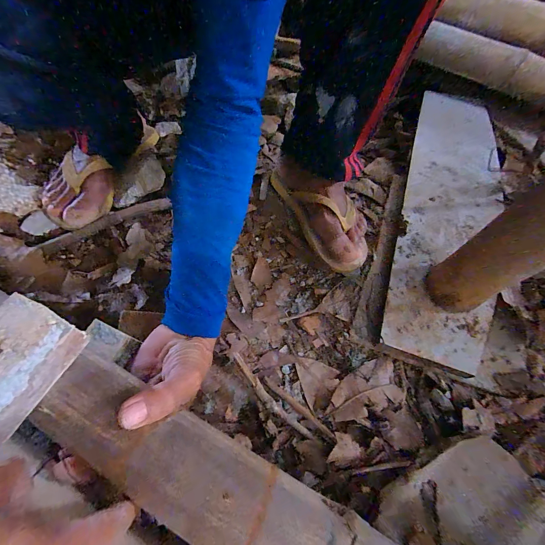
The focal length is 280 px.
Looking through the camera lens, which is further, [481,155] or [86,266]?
[481,155]

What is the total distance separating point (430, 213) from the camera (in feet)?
1.53

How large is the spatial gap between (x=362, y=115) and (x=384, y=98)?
31mm

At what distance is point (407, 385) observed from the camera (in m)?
0.36

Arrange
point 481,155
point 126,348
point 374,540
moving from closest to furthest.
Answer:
point 374,540, point 126,348, point 481,155

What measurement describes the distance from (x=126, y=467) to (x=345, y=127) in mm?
407

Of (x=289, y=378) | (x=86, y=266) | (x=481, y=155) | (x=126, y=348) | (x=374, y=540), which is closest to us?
(x=374, y=540)

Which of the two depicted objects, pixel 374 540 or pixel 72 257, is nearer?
pixel 374 540

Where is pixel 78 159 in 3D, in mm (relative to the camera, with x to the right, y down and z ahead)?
(-280, -163, 408)

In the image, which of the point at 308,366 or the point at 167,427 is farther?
the point at 308,366

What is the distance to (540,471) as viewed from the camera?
0.30 metres

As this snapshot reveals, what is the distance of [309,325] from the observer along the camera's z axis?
0.38m

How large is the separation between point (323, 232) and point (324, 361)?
174 mm

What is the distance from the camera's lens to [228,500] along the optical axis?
7.09 inches

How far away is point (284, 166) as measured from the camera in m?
0.47

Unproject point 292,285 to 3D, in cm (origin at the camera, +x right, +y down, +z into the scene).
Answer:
(2.9, 2.0, 41.7)

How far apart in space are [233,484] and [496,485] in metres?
0.29

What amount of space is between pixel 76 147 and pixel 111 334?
29.7 cm

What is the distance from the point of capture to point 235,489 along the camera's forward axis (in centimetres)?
18.5

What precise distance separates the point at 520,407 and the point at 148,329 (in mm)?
454

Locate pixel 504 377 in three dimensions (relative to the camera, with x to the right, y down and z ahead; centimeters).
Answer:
(29.0, 13.1, 35.4)

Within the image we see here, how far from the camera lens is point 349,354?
36.8cm

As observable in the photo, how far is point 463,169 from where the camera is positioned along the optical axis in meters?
0.52
